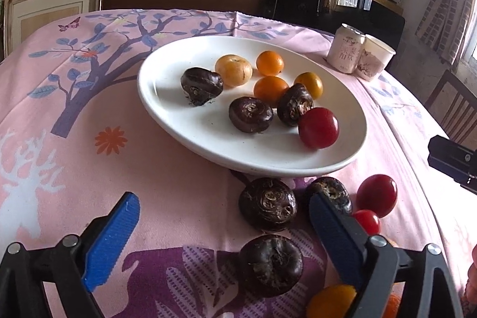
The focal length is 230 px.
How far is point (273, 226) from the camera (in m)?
0.138
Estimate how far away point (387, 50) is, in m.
0.327
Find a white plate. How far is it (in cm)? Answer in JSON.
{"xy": [168, 98], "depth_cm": 22.4}
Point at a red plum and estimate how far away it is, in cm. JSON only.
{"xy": [318, 127], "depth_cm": 18.7}
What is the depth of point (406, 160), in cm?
23.2
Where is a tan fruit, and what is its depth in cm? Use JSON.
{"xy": [233, 70], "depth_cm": 24.1}
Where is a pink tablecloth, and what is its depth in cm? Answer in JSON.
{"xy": [44, 120], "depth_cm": 18.4}
